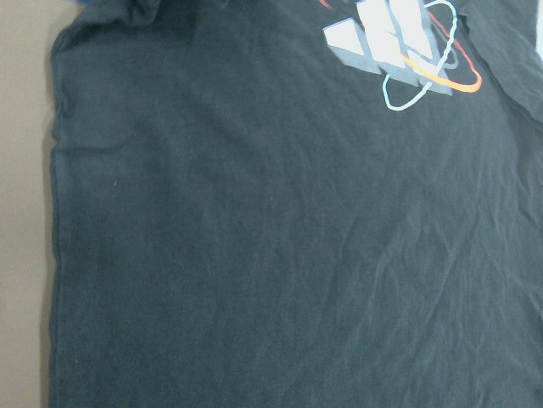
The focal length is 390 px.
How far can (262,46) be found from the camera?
291 mm

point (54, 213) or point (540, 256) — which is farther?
point (540, 256)

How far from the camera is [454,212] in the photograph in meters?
0.392

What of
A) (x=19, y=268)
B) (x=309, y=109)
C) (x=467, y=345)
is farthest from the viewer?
(x=467, y=345)

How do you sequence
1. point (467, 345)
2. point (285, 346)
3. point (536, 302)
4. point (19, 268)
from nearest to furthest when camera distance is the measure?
point (19, 268)
point (285, 346)
point (467, 345)
point (536, 302)

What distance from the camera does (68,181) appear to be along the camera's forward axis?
220mm

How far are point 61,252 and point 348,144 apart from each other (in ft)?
0.735

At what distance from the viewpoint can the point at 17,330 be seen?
0.204 meters

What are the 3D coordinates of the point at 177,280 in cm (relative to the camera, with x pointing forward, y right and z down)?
(24.6, -5.9, 4.6)

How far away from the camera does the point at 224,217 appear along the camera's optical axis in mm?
265

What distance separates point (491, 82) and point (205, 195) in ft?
1.226

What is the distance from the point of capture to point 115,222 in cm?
23.0

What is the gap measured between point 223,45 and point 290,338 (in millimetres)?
213

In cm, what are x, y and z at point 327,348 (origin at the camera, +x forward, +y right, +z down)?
(29.9, 4.2, 10.9)

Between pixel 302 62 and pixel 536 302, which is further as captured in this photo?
pixel 536 302

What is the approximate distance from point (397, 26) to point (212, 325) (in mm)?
314

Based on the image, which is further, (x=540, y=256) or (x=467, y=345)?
(x=540, y=256)

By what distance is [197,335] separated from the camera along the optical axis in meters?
0.249

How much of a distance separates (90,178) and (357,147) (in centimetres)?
20.9

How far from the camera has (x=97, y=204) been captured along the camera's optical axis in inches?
8.91

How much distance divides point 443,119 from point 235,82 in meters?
0.230

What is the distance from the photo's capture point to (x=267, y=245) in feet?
0.921

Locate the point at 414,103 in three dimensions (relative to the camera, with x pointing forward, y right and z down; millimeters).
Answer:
(375, 136, -98)
